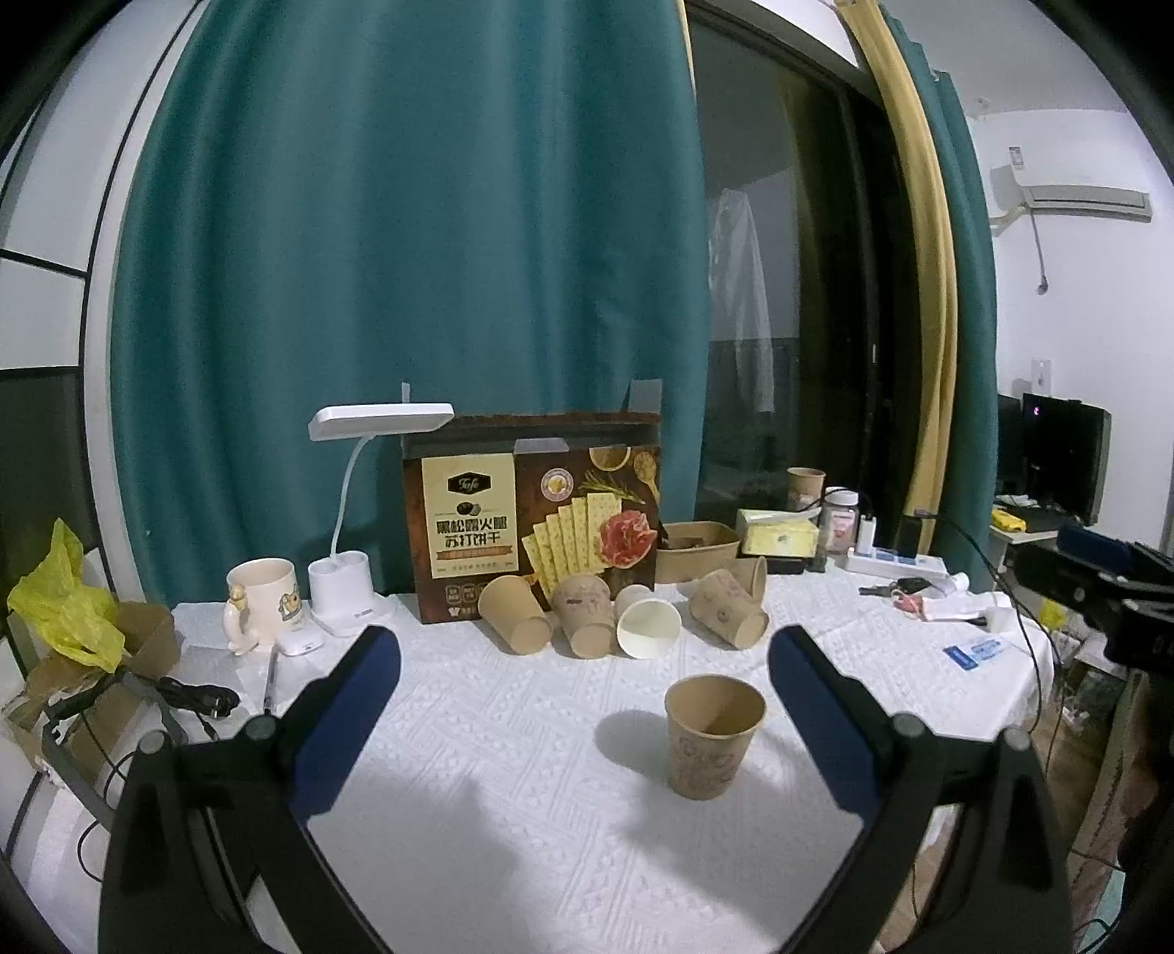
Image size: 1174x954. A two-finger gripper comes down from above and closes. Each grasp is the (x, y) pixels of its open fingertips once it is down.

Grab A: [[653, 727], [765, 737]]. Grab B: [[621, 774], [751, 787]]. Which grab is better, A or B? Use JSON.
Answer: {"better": "A", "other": "slips"}

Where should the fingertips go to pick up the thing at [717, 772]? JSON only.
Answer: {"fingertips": [[652, 720], [767, 739]]}

